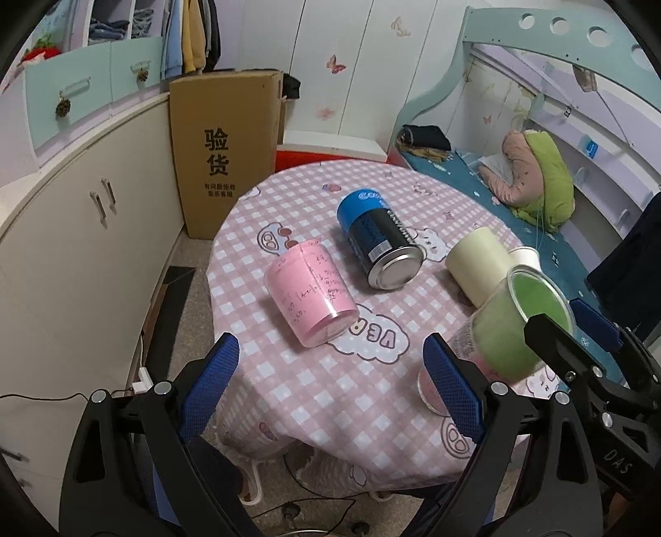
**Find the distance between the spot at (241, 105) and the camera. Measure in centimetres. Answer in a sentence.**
From the viewpoint of this photo, the spot at (241, 105) is 77.1 centimetres away.

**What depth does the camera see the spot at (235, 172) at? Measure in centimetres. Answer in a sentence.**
From the viewpoint of this photo, the spot at (235, 172) is 98.7 centimetres away.

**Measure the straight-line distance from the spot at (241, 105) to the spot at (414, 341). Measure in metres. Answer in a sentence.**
The spot at (414, 341) lies at a distance from the spot at (241, 105) of about 0.960 metres.

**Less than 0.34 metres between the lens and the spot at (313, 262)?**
Yes.

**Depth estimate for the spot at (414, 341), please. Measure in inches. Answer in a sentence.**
The spot at (414, 341) has a depth from the camera of 9.4 inches.

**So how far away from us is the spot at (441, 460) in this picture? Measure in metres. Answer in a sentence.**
The estimated depth of the spot at (441, 460) from the camera is 0.154 metres.

